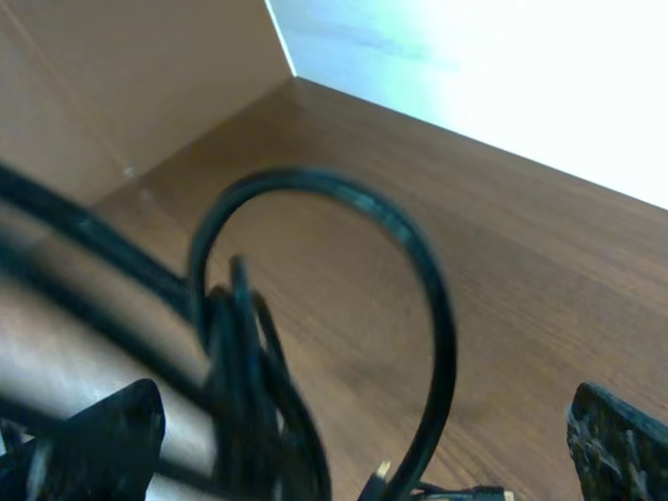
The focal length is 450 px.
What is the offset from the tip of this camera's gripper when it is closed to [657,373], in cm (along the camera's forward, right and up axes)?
(31.7, 30.6, -8.5)

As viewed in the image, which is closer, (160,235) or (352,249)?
(352,249)

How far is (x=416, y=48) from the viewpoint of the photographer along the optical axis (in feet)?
2.270

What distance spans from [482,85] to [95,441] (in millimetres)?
671

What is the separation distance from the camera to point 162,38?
2.732ft

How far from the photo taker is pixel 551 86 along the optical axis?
0.552 metres

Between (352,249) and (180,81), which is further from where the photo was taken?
(180,81)

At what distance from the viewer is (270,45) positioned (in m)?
0.969

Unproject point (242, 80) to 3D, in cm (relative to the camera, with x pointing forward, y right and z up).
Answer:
(96.6, -19.0, 36.0)

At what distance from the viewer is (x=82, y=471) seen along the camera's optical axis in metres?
0.073

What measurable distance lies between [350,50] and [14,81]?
21.38 inches

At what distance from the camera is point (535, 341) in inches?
18.49

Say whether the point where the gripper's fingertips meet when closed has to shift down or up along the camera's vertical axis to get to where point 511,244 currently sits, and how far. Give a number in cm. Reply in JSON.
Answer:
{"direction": "up", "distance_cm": 4.2}

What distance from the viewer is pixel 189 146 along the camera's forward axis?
94.9 cm

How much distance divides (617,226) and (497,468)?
0.332 metres

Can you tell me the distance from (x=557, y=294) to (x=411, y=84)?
43.7 cm

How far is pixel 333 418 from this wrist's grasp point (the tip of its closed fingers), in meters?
0.409

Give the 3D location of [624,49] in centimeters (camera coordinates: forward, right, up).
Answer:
(45.6, 31.0, 21.5)

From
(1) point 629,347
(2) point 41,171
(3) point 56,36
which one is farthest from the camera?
(2) point 41,171

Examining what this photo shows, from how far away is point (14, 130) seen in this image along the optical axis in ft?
2.506

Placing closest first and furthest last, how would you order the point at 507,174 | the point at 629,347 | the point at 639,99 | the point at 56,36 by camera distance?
1. the point at 629,347
2. the point at 639,99
3. the point at 507,174
4. the point at 56,36

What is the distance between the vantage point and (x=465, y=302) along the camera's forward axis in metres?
0.525

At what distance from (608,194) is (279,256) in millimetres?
458

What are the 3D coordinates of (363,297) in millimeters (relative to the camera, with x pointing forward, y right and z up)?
(573, 39, -59)

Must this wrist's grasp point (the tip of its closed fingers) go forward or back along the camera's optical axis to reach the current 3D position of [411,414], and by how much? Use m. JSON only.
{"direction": "forward", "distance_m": 0.363}

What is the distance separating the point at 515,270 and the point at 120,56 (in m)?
0.744

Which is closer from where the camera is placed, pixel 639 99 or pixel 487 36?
pixel 639 99
